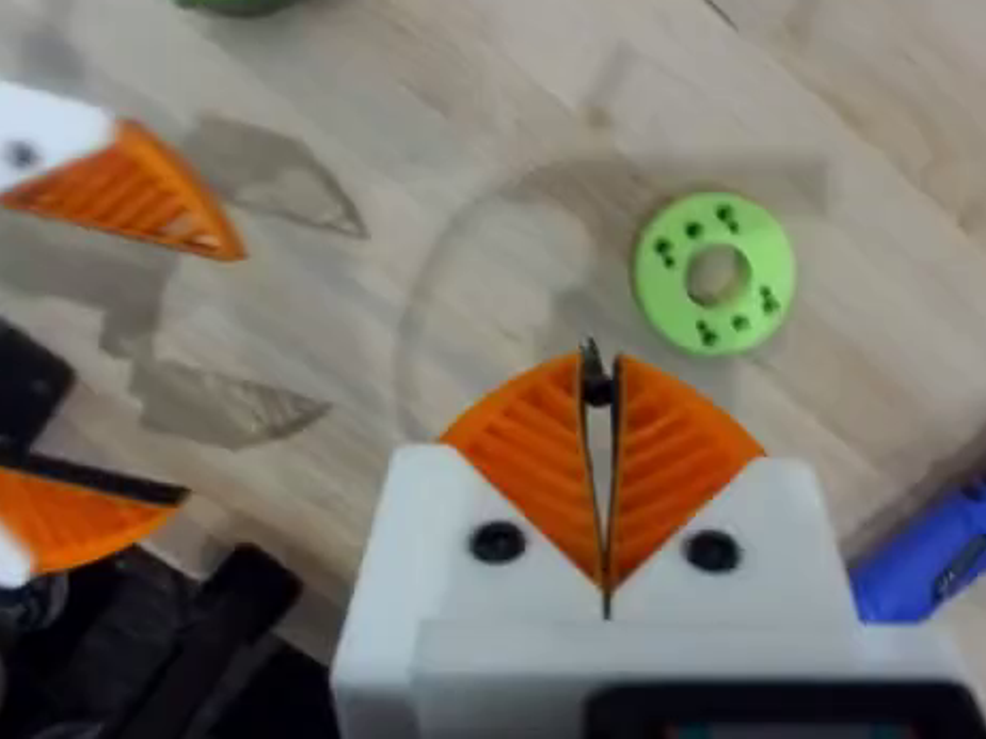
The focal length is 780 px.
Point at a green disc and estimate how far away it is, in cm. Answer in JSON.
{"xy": [711, 225], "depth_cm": 42.5}
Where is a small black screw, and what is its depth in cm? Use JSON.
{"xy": [498, 539], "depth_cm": 14.2}
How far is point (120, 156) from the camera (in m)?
0.26
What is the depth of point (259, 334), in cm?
44.3
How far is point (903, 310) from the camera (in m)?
0.46
